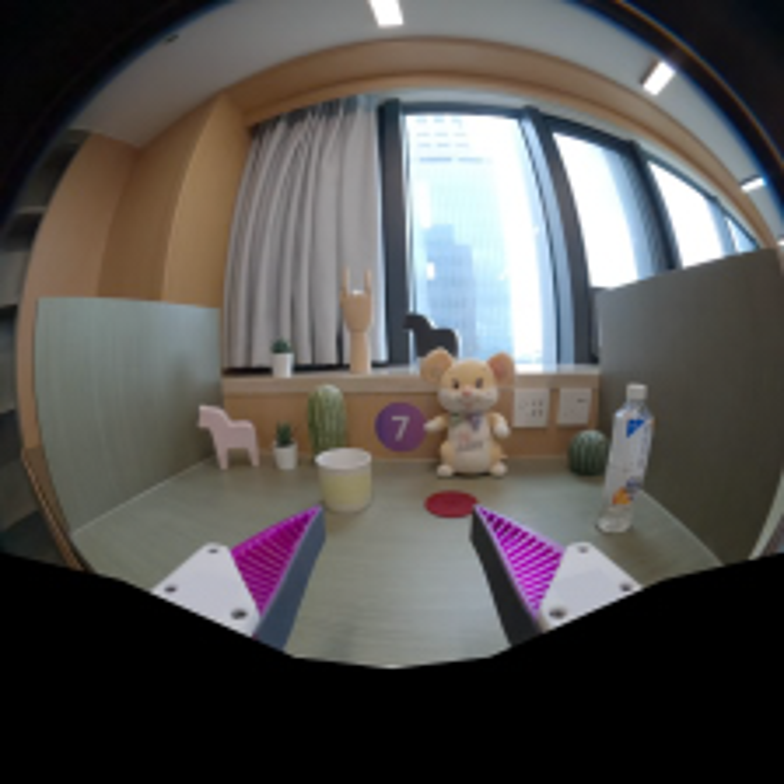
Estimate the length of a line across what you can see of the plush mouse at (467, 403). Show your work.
Physical size ≈ 21.4 cm
Opposite edges: (467, 362), (467, 470)
Size in pixels = 470 − 362 = 108 px
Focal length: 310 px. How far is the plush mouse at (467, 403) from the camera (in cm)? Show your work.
Distance from the camera = focal length × physical size / size in pixels = 310 × 21.4 / 108 = 61.4 cm
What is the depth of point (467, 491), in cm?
53.1
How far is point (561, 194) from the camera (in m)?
1.00
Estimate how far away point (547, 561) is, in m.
0.09
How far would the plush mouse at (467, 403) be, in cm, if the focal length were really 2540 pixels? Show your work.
Distance from the camera = focal length × physical size / size in pixels = 2540 × 21.4 / 108 = 503.3 cm
